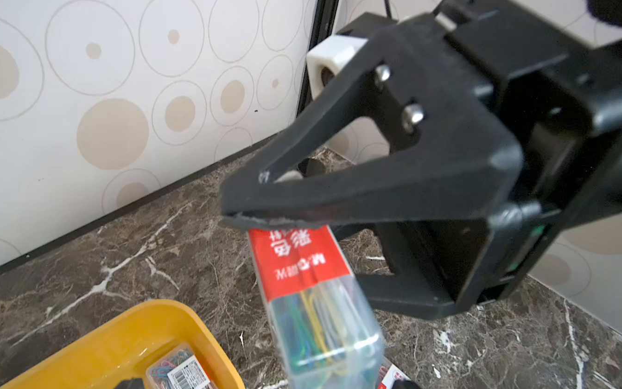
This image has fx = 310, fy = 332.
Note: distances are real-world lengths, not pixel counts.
Prompt: For the log: distance between the point at (434, 147) and the point at (566, 331)?
Response: approx. 543 mm

Prompt: I want to know how far the point at (586, 66) is from the camera.
Response: approx. 85 mm

Prompt: So how far away from us is the point at (566, 331) in this picture?
Response: approx. 478 mm

Prompt: Which one is deeper in the image, the point at (276, 152) or the point at (22, 8)?
Response: the point at (22, 8)

Prompt: What's the distance to the point at (434, 147) from the camera position?
Response: approx. 84 mm

Prompt: Distance of the point at (357, 90) from the lens?
Response: approx. 111 mm

